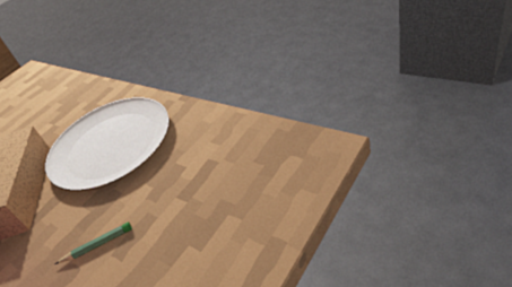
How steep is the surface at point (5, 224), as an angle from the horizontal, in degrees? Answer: 90
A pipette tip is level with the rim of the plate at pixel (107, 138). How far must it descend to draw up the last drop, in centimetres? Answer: 1.2
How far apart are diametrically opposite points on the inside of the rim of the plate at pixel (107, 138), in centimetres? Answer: 19.0
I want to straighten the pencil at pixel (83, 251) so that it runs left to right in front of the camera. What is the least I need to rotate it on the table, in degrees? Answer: 26
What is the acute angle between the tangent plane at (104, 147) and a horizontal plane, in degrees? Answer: 0
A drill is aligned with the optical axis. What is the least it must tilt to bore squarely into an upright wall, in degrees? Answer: 42
